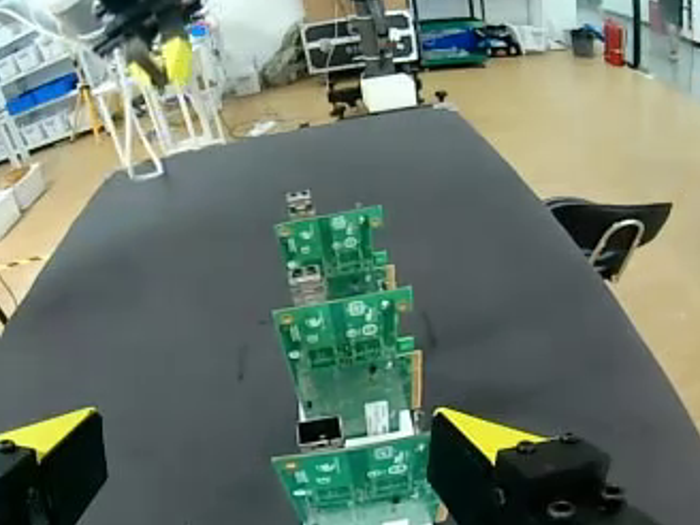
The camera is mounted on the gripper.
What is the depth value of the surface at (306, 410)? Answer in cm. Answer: Approximately 25.1 centimeters.
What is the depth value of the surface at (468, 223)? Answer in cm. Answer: Approximately 49.9 centimeters.
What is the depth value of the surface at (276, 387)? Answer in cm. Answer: Approximately 35.2 centimeters.
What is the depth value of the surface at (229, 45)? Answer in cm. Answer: Approximately 333.0 centimeters.
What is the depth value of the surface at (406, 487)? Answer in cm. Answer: Approximately 16.8 centimeters.
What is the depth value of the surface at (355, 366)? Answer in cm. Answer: Approximately 23.2 centimeters.
